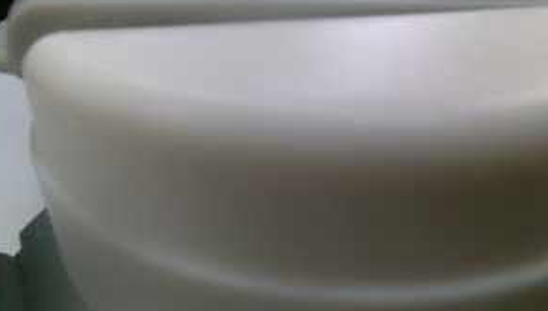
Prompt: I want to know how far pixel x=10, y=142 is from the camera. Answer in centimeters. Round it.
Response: Estimated at 23 centimeters.

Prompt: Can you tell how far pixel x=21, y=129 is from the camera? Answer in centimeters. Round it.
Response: Approximately 24 centimeters.

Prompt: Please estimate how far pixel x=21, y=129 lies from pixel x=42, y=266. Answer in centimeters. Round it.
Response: About 21 centimeters apart.

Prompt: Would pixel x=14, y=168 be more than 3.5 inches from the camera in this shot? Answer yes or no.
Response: Yes.

